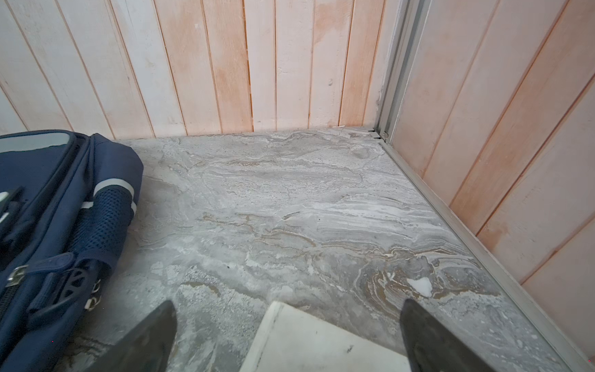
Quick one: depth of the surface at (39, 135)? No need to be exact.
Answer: 0.27 m
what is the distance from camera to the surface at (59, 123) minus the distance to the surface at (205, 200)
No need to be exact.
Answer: 0.12 m
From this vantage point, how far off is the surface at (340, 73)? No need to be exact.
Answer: 0.45 m
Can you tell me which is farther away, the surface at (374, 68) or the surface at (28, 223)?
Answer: the surface at (374, 68)
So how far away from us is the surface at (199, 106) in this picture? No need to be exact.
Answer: 0.44 m
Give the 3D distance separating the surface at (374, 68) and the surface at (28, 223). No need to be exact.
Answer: 0.53 m
